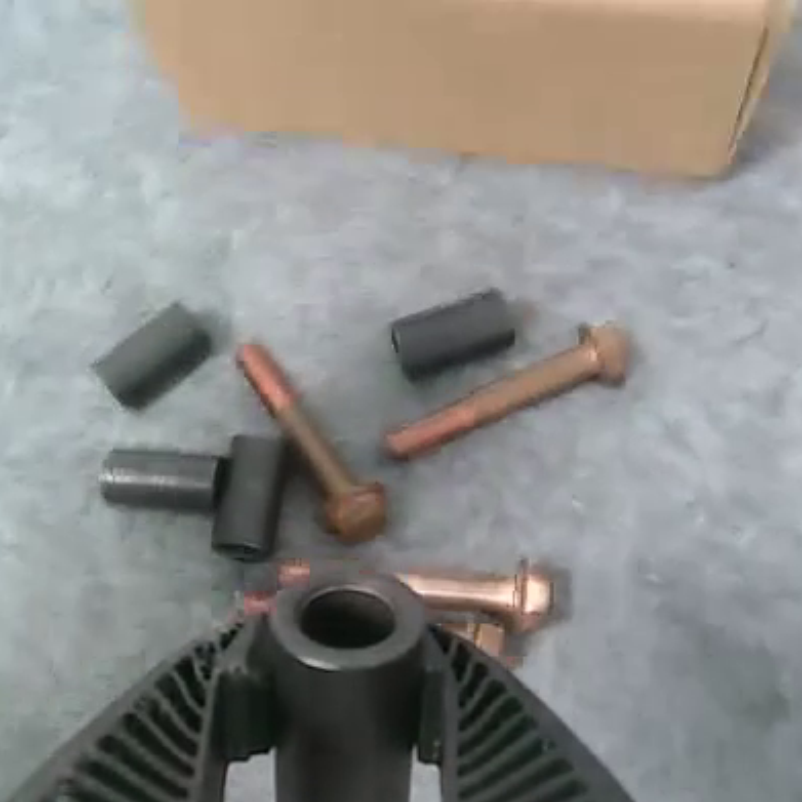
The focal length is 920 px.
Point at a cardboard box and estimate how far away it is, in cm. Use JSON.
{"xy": [624, 83], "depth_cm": 26.5}
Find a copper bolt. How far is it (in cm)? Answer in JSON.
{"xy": [355, 507], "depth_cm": 25.2}
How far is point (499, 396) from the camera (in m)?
0.265
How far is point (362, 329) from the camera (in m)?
0.290
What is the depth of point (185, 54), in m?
0.297
